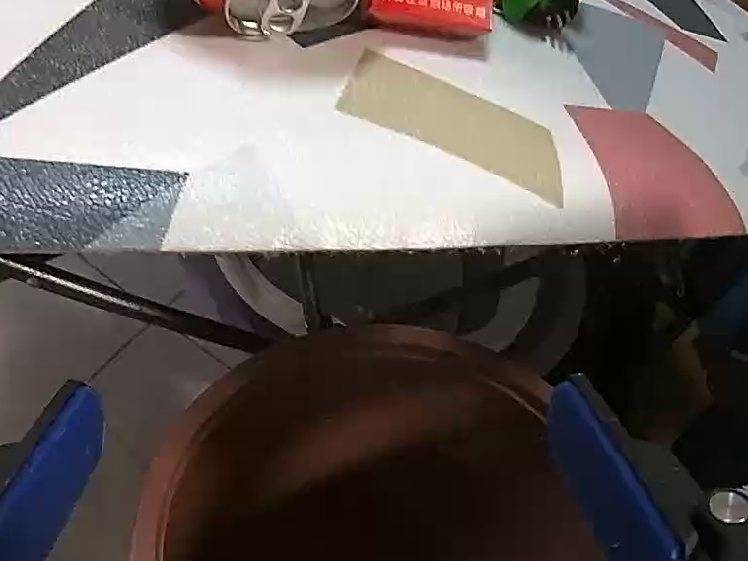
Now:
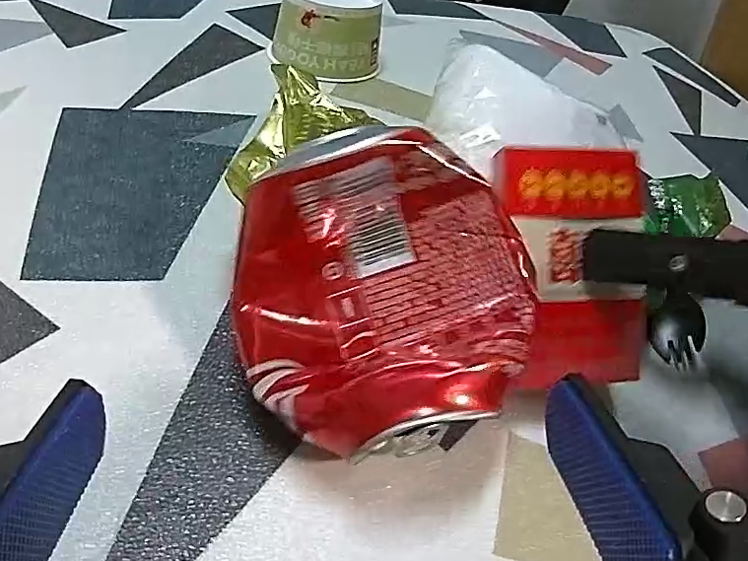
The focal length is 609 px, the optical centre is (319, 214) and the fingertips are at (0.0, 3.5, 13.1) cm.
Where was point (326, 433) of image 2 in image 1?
out of view
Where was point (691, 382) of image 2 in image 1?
[557, 53]
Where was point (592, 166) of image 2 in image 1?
out of view
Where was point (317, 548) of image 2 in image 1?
[182, 84]
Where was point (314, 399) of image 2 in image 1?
out of view
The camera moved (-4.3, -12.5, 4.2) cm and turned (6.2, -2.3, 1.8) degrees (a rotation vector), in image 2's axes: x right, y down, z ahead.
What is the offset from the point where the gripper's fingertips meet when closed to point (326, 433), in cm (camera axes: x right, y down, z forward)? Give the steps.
Same point in image 1: out of view, so can't triangulate
Estimated depth ≈ 17.8 cm
Right of the camera ≈ 0.2 cm
Down from the camera ≈ 6.7 cm
Offset = (right, down, depth) - fingertips = (0.2, 6.7, 17.8) - (0.0, 3.5, 13.1) = (0.2, 3.2, 4.7) cm
Would the fingertips close on that exact spot? no
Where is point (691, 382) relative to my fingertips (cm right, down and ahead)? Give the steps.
Same point in image 1: (557, 53)
Lens distortion: too large to triangulate
Estimated depth ≈ 23.6 cm
Right of the camera ≈ 17.2 cm
Down from the camera ≈ 7.8 cm
Offset = (right, down, depth) - fingertips = (17.2, 7.8, 23.6) - (0.0, 3.5, 13.1) = (17.2, 4.3, 10.5) cm
Would the fingertips close on that exact spot? no
